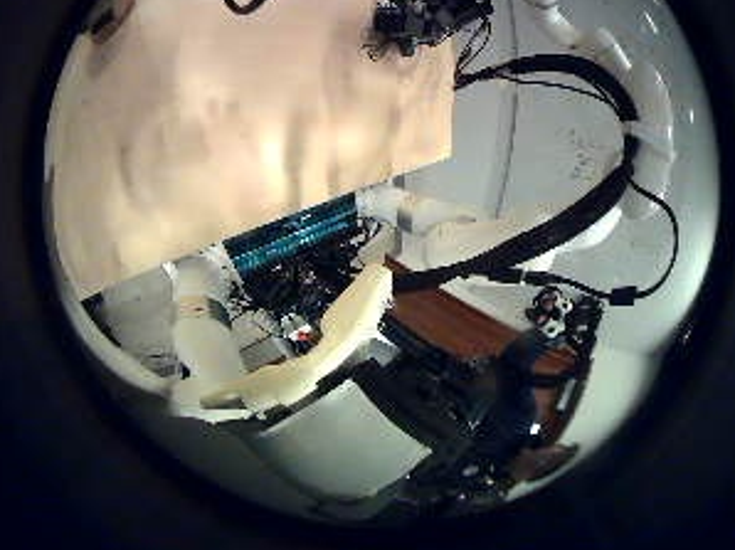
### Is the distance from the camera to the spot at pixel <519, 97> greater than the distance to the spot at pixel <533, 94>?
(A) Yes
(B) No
A

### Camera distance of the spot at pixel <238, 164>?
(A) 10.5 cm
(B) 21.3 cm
B

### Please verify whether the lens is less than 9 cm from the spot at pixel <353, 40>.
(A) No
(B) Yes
A

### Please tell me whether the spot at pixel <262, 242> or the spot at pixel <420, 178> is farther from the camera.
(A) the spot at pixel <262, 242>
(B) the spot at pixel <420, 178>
B

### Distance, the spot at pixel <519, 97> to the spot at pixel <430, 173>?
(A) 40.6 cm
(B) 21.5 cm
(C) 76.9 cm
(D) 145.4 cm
C

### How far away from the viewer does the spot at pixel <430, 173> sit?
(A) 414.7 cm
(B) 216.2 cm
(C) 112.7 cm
C

